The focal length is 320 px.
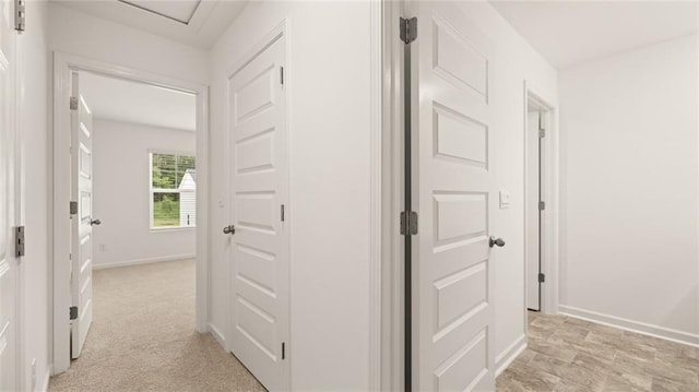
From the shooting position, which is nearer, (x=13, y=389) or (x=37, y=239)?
(x=13, y=389)

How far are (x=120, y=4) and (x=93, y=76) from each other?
74.2 inches

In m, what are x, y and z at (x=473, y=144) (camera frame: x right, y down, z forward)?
(0.62, -0.26, 1.59)

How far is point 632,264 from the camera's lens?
9.23 ft

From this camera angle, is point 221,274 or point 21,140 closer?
point 21,140

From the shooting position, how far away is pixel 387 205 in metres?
1.25

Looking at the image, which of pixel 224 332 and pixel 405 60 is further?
pixel 224 332

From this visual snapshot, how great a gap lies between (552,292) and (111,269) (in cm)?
626

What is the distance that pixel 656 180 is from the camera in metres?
2.69

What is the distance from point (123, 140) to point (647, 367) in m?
7.10

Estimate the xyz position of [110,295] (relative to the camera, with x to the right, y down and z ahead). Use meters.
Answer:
(-2.82, 1.18, 3.78)

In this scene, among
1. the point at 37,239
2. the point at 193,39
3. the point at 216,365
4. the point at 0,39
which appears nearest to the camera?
the point at 0,39

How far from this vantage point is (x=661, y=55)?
8.77 feet

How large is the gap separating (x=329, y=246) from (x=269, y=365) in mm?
948

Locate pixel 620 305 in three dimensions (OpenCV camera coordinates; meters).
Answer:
(2.43, 0.98, 2.87)

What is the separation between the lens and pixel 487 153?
1716 mm

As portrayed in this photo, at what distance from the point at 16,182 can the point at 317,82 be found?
125cm

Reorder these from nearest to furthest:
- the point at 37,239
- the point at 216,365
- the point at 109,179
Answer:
the point at 37,239, the point at 216,365, the point at 109,179

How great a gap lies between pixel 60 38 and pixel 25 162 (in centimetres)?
131

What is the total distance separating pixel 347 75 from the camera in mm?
1378

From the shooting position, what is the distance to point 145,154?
5.73 m

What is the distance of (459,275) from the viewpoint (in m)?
1.51

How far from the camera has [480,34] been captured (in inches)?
64.7
